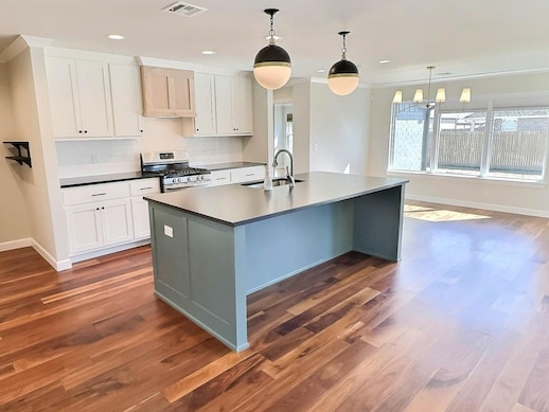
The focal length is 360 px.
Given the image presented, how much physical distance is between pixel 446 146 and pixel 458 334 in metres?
5.28

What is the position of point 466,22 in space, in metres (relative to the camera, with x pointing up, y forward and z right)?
(1.57, 3.12, 1.64)

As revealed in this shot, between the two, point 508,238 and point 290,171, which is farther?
point 508,238

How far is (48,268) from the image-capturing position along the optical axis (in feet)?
12.8

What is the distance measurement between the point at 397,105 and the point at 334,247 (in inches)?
184

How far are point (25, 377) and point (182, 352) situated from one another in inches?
37.4

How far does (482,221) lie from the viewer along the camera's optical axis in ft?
19.2

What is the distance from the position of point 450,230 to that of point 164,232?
13.8 ft

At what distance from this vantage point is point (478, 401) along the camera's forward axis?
2.07 metres

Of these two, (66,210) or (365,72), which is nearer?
(66,210)

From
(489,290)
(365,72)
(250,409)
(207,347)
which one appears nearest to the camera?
(250,409)

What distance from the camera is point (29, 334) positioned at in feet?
8.75

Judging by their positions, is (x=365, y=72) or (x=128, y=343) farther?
(x=365, y=72)

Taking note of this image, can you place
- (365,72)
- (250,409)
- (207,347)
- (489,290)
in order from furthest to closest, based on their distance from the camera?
1. (365,72)
2. (489,290)
3. (207,347)
4. (250,409)

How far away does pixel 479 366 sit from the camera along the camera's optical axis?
236cm

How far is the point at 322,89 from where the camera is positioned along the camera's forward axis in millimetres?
6616

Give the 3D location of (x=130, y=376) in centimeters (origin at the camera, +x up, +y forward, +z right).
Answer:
(-105, 223, -89)

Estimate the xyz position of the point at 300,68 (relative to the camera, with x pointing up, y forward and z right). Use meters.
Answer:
(2.03, 5.30, 0.38)

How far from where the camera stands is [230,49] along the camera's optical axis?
396cm

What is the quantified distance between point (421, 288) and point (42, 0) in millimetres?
3840

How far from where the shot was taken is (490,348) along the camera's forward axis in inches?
100

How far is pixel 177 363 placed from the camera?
7.74 feet

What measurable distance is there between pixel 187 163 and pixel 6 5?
119 inches
